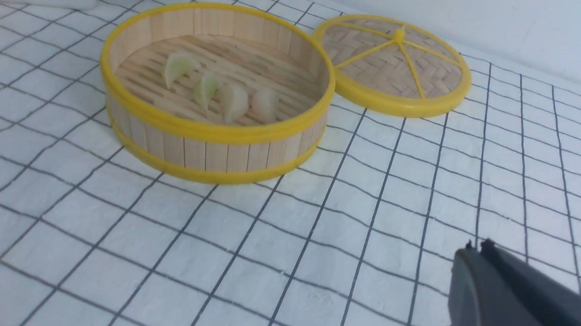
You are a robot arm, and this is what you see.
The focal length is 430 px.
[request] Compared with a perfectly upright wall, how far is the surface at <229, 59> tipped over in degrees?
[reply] about 86 degrees
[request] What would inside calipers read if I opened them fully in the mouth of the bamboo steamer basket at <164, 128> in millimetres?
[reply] about 212 millimeters
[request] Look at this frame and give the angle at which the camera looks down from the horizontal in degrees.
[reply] about 42 degrees
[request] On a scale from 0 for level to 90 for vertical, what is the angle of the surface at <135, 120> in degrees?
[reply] about 85 degrees
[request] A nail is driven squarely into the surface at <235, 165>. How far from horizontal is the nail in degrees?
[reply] about 2 degrees
